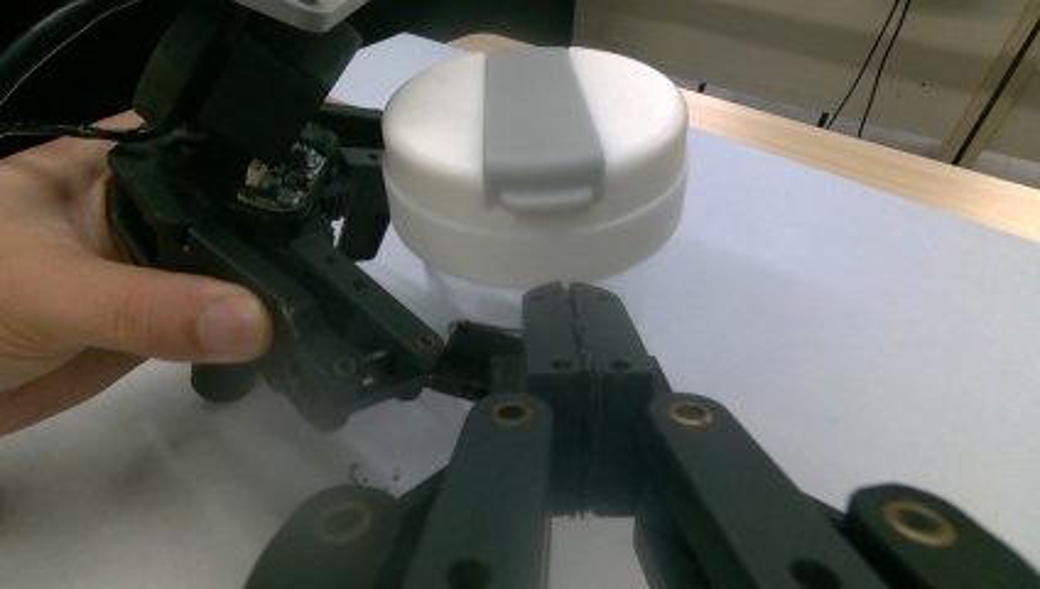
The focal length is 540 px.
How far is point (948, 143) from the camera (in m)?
1.166
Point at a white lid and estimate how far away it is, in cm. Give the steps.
Pixel: (535, 133)
Endpoints: (386, 169), (685, 169)
Size in pixels = 685 - 386 = 299 px
Physical size ≈ 7.2 cm
Depth = focal length · physical size / size in pixels = 540 · 7.2 / 299 = 13.0 cm
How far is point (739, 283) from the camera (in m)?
0.251
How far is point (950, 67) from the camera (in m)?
1.091
